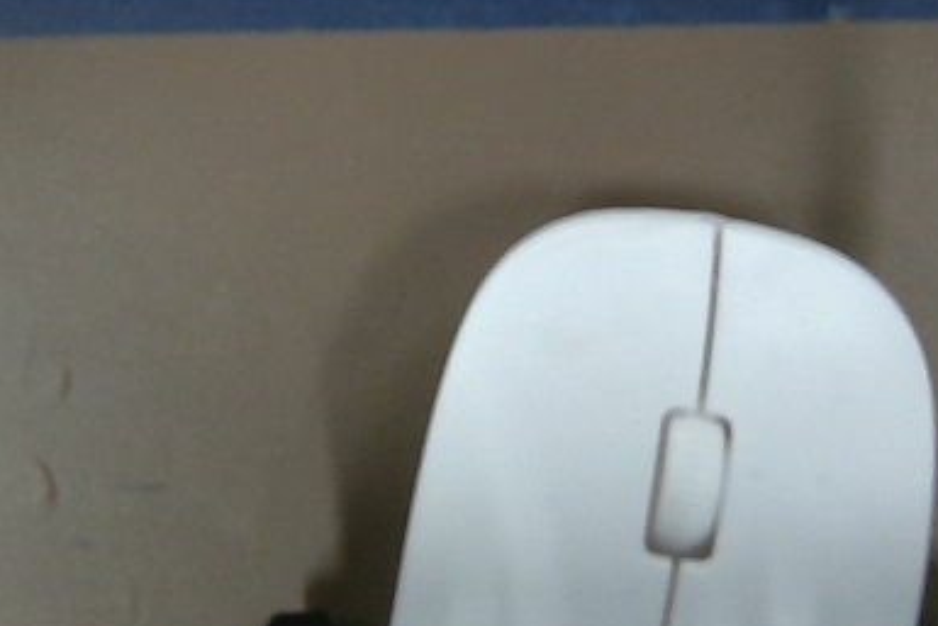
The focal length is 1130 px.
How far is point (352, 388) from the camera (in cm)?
13.9
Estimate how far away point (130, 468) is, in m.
0.140
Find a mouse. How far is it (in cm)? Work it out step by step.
Pixel: (659, 576)
Opposite edges: (414, 495), (922, 573)
Size in pixels = √((922 − 414)² + (573 − 495)²) = 514 px
Real size ≈ 5.6 cm
Distance from the camera = focal length × real size ÷ size in pixels = 1130 × 5.6 ÷ 514 = 12.3 cm
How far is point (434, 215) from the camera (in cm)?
13.4
